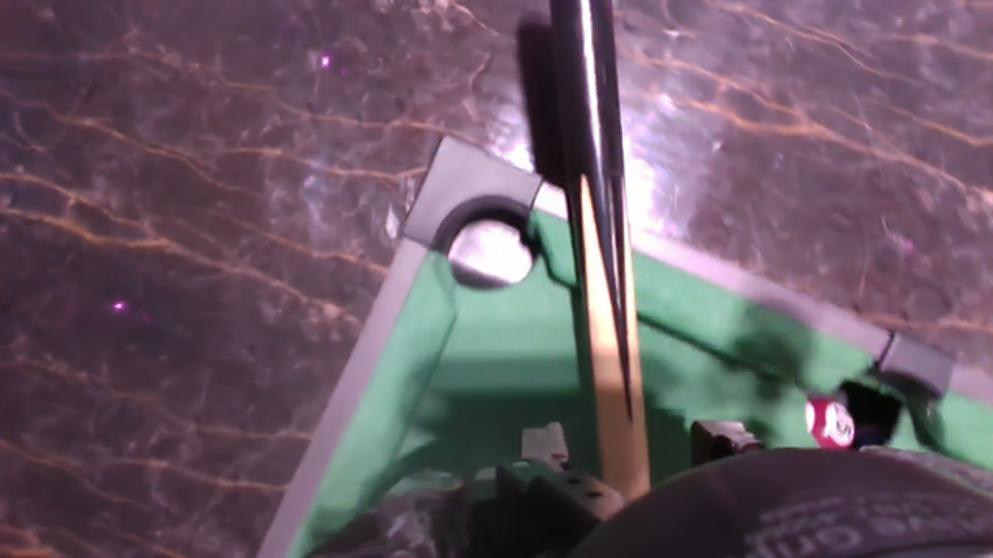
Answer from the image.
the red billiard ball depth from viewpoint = 11 inches
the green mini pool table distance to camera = 10 inches
